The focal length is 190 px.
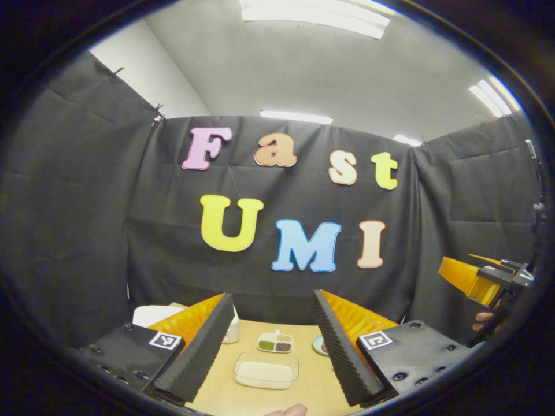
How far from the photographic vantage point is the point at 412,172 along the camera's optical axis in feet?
2.673

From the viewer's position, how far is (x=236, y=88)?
240.8cm

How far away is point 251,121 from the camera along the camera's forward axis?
115.8 centimetres

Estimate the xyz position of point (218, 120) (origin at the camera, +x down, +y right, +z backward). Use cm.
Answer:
(-73.3, -42.7, -116.7)

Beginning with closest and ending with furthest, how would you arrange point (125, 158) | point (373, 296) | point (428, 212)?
point (428, 212) → point (373, 296) → point (125, 158)

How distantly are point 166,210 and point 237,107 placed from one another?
114.74 inches

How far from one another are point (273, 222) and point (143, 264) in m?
0.932

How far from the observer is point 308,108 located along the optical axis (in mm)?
2816

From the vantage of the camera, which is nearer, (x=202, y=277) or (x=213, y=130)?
(x=202, y=277)

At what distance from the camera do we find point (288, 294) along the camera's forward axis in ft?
3.236

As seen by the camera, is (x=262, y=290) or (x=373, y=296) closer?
(x=373, y=296)

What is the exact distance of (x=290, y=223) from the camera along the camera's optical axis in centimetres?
102.8

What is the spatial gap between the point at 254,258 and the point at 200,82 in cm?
317.2

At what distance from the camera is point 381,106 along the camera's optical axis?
2.194 metres

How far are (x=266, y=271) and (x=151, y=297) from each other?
84.9cm

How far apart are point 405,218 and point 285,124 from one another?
1012 millimetres

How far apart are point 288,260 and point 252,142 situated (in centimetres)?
86.3

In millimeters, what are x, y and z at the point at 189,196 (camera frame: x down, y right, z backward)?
(-81, -543, -1044)

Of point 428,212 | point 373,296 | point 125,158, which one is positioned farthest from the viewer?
point 125,158

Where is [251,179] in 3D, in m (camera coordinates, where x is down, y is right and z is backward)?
(-0.194, -0.156, -1.077)

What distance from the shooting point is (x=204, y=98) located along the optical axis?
2.663 m

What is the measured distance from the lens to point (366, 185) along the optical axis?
1.019 m

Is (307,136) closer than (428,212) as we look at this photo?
No
